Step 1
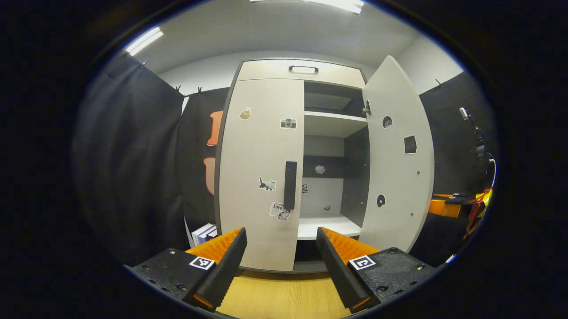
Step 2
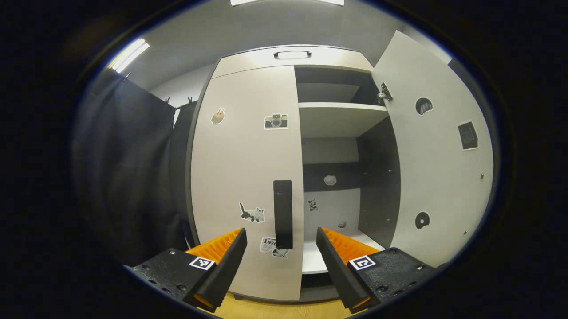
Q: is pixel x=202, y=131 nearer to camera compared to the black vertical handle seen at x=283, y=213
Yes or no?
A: no
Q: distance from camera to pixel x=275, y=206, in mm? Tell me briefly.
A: That's 222 mm.
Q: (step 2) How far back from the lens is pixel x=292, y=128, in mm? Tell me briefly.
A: Close to 276 mm.
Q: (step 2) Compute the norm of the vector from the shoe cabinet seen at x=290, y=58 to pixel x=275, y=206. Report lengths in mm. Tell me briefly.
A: approx 445 mm
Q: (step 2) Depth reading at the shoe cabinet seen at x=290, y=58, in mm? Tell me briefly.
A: Somewhere near 313 mm.
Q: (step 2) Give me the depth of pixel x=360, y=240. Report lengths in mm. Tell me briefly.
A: Its depth is about 392 mm.
